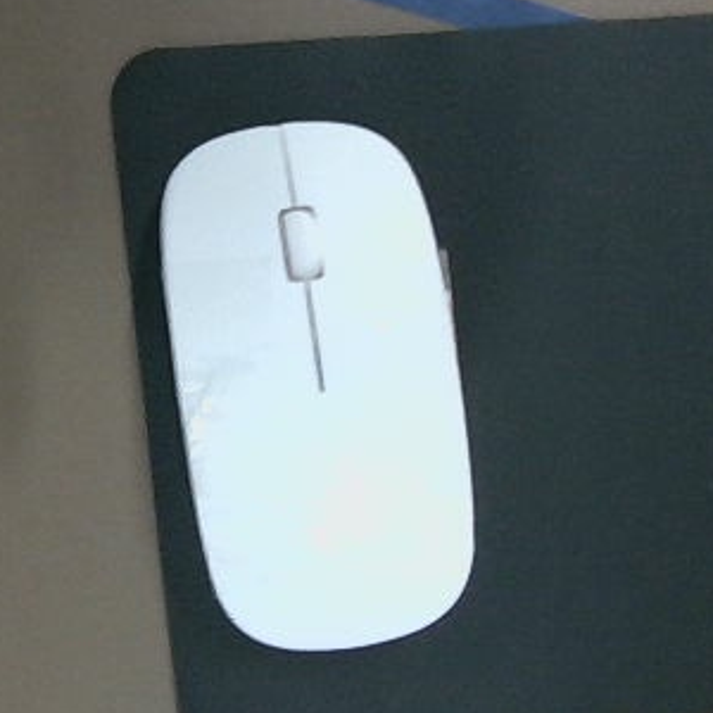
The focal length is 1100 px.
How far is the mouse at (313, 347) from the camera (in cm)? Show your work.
Actual size ≈ 11.3 cm
Edges: (285, 123), (351, 647)
Apparent size = √((351 − 285)² + (647 − 123)²) = 528 px
Depth = focal length × actual size ÷ apparent size = 1100 × 11.3 ÷ 528 = 23.5 cm
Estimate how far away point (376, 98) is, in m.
0.24
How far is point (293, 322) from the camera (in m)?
0.23
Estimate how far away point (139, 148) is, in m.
0.24
